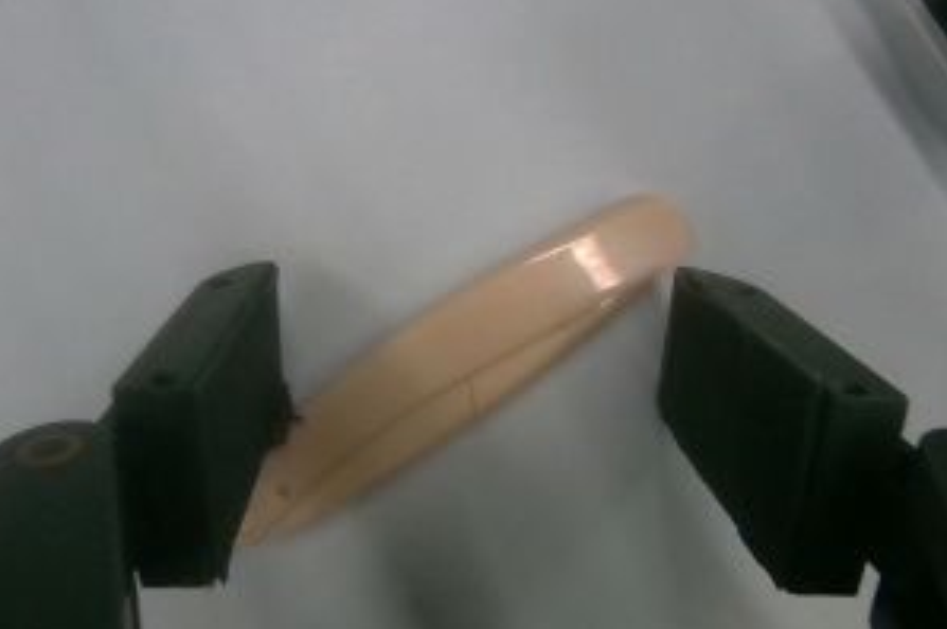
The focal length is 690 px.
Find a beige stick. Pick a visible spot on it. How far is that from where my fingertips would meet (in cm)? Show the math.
Where the fingertips would meet: at (463, 307), depth ~ 11.2 cm
Beige stick: at (484, 347), depth ~ 9.9 cm
Ahead = object depth - fingertip depth = 9.9 - 11.2 = -1.3 cm
Right of the fingertips ~ 0.2 cm
Down from the fingertips ~ 0.5 cm
Total distance = sqrt(ahead**2 + right**2 + down**2) = sqrt((-1.3)**2 + 0.2**2 + 0.5**2) = 1.4 cm
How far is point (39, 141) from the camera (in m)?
0.110
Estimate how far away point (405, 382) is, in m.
0.100
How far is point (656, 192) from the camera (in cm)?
10.9
